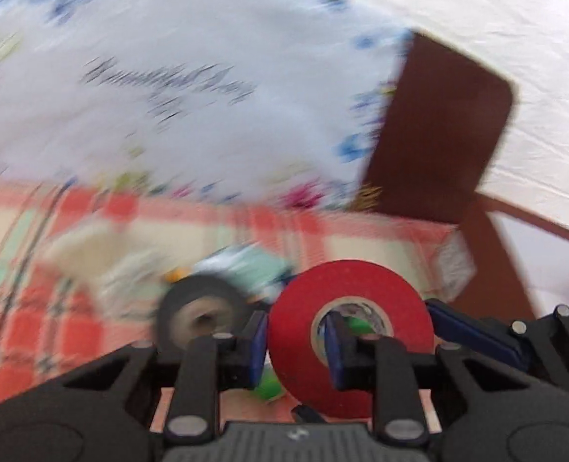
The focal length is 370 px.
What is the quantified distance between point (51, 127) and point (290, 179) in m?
0.274

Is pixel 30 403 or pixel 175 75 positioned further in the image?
pixel 175 75

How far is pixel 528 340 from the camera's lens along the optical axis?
0.412 ft

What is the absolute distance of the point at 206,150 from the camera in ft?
1.236

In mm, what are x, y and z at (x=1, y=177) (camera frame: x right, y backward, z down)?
(-324, -325, -62)

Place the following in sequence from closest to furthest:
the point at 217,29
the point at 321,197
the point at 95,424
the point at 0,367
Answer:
1. the point at 95,424
2. the point at 0,367
3. the point at 217,29
4. the point at 321,197

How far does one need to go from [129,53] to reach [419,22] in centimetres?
31.2

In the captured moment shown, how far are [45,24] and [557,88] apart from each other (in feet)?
2.245

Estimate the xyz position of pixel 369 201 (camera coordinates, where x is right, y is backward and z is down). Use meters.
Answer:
(0.109, -0.466, -0.038)

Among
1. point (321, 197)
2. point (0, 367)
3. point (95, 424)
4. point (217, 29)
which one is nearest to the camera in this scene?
point (95, 424)

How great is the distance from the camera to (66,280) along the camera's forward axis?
0.821 feet

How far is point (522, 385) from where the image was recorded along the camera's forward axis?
6.5 cm

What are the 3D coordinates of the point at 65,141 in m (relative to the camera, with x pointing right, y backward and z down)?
(-0.231, -0.331, -0.095)

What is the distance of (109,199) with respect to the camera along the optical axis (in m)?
0.346

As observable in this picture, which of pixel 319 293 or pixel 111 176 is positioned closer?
pixel 319 293

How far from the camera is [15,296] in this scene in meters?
0.221

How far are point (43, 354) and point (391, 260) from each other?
34.1 cm

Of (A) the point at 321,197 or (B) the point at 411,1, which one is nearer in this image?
(B) the point at 411,1

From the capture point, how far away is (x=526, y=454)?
0.043m

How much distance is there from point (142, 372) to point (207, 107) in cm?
31.5

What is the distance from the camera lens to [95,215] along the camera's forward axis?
0.317 metres

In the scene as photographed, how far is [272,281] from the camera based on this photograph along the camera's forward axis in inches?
11.17

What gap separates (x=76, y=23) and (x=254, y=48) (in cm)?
17.8
